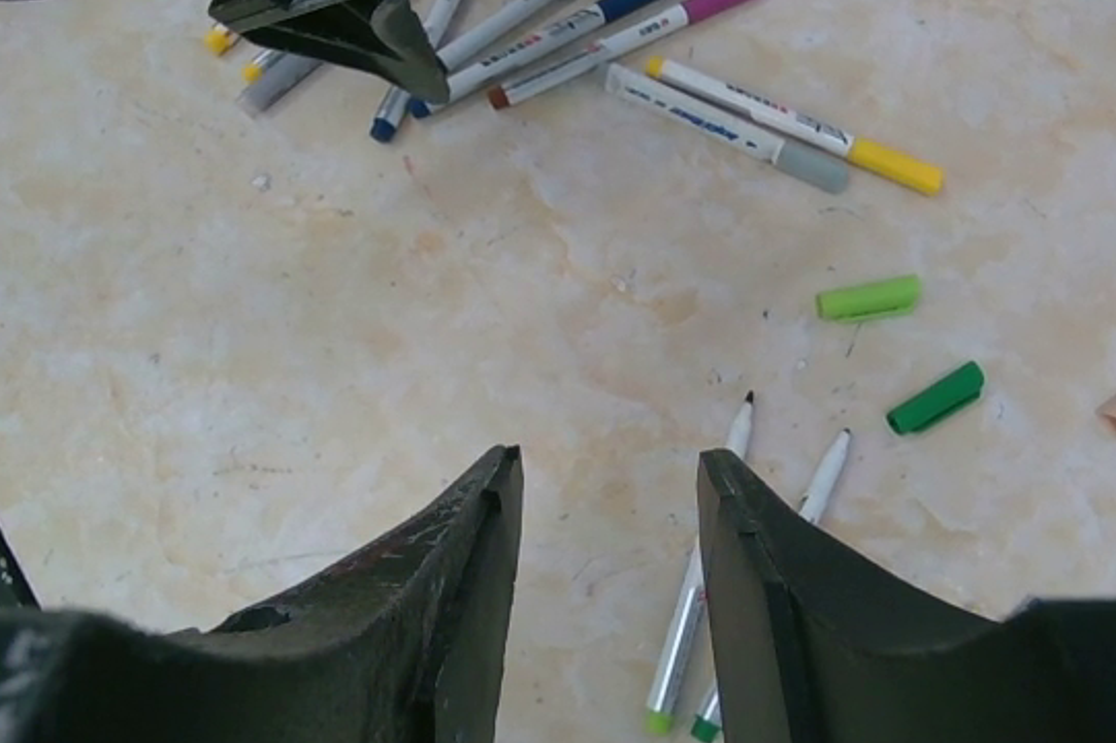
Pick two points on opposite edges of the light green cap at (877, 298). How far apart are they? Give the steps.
Actual size ~ 4.5 cm
Opposite edges: (816, 309), (921, 291)
Apparent size = sqrt((921 - 816)**2 + (309 - 291)**2) = 107 px
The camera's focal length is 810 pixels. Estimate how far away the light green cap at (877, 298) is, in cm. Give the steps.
Depth = focal length * actual size / apparent size = 810 * 4.5 / 107 = 34.1 cm
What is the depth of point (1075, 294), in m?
0.34
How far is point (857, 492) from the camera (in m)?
0.32
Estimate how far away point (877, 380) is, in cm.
33.5
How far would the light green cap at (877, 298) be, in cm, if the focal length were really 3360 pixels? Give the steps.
Depth = focal length * actual size / apparent size = 3360 * 4.5 / 107 = 141.3 cm
